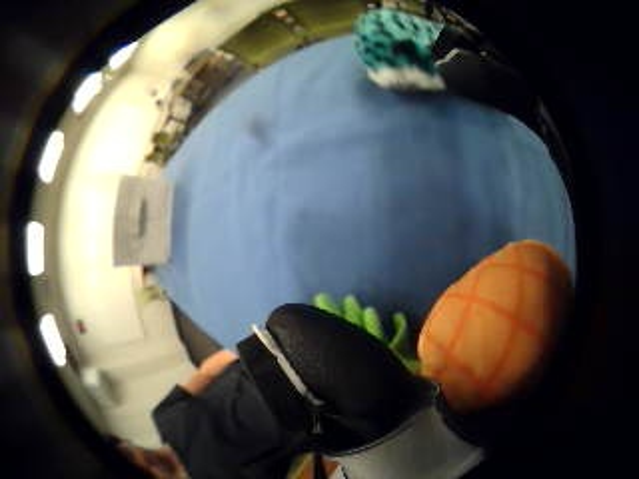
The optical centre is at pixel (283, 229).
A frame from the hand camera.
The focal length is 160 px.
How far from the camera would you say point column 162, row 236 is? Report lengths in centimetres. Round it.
32 centimetres
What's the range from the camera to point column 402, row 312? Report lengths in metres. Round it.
0.09 metres
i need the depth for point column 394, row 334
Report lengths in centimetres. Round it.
9 centimetres
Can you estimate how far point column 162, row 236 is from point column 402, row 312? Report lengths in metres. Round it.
0.46 metres
